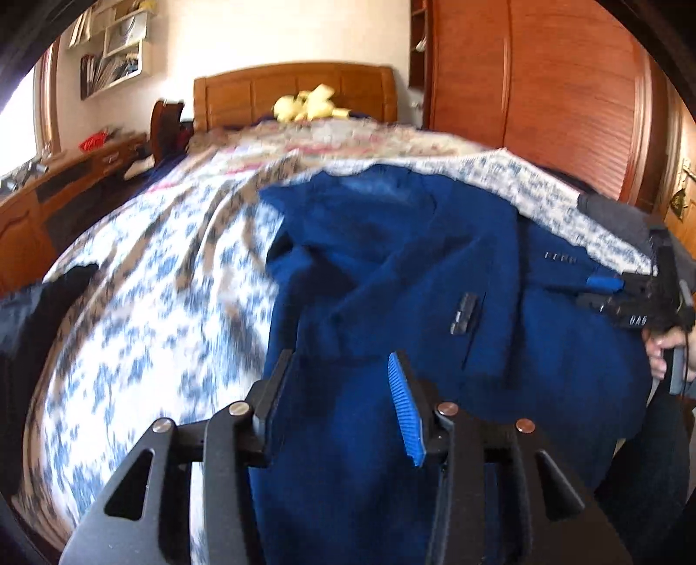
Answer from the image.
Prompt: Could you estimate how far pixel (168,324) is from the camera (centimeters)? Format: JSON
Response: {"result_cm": 22.1}

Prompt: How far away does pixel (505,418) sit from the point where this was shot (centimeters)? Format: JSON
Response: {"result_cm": 13.1}

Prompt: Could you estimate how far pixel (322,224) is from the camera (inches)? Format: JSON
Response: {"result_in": 12.3}

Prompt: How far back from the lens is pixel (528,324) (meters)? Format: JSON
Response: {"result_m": 0.196}

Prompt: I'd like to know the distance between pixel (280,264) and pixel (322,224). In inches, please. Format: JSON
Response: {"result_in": 3.1}

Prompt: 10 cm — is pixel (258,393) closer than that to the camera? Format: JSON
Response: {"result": true}

